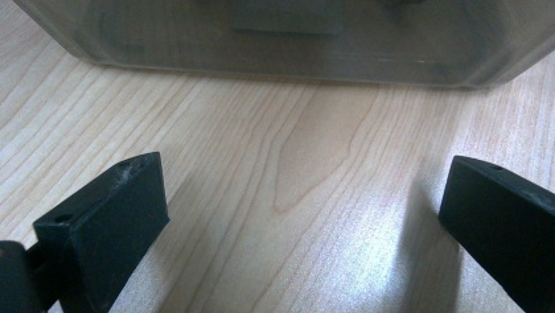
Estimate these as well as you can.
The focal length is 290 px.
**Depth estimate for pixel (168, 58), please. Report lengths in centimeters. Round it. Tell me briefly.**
It's roughly 11cm from the lens.

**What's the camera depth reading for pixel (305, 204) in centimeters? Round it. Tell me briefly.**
Looks like 10cm.

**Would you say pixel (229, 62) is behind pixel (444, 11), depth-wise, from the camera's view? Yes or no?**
yes

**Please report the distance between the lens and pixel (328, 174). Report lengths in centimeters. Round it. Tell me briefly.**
Depth: 10cm.

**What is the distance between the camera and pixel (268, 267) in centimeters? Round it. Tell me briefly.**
That's 9cm.

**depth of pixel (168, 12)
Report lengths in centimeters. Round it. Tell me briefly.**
About 9cm.

